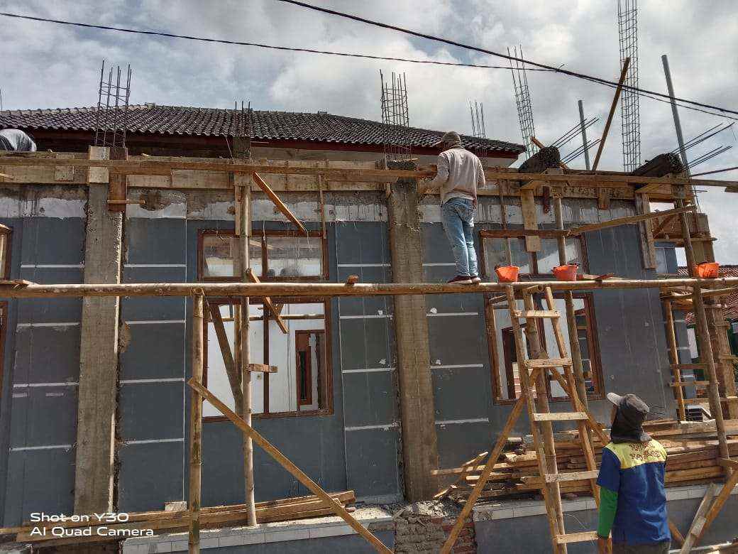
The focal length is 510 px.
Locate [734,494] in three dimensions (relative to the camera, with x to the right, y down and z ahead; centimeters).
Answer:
(540, 321, 758)

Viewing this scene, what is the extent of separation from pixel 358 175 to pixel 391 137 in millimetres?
3642

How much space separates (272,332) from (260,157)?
4.46m

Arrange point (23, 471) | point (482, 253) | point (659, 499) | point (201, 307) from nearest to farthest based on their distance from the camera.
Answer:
point (659, 499), point (201, 307), point (23, 471), point (482, 253)

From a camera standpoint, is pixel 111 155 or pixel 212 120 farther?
pixel 212 120

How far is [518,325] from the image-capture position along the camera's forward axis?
5996 mm

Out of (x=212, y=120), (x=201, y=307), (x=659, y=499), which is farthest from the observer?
(x=212, y=120)

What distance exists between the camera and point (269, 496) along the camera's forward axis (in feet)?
24.0

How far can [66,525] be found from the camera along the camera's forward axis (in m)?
6.39

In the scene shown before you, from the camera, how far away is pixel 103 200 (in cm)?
769

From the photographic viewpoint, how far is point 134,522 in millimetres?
6426

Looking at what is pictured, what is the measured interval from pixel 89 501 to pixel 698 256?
11.8 meters

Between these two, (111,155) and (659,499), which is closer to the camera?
(659,499)

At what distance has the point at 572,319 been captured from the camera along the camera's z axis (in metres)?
7.55

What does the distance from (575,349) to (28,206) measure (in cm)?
830

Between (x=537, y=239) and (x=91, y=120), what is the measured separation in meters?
8.68

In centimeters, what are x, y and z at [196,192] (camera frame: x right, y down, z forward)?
(-270, -132, 801)

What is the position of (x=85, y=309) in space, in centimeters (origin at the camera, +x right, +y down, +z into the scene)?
(-403, 46, 729)

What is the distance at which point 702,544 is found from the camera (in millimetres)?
7336

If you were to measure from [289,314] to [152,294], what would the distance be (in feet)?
11.7

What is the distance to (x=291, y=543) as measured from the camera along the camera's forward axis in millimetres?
6465

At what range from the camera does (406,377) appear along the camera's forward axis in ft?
25.6

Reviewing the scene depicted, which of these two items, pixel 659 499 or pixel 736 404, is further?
pixel 736 404
